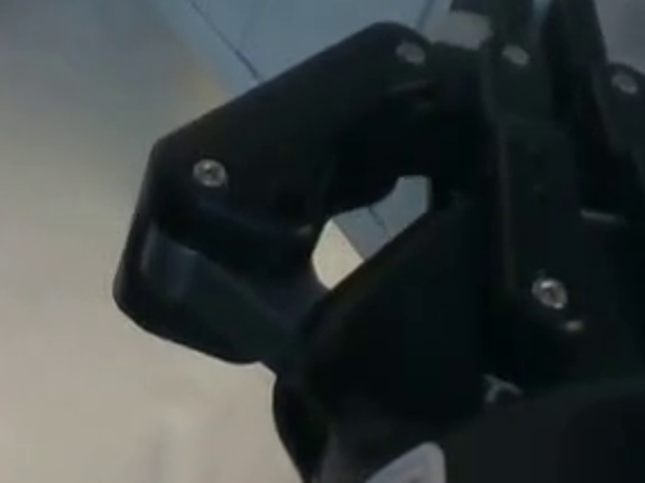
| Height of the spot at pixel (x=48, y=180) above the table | 0 in |
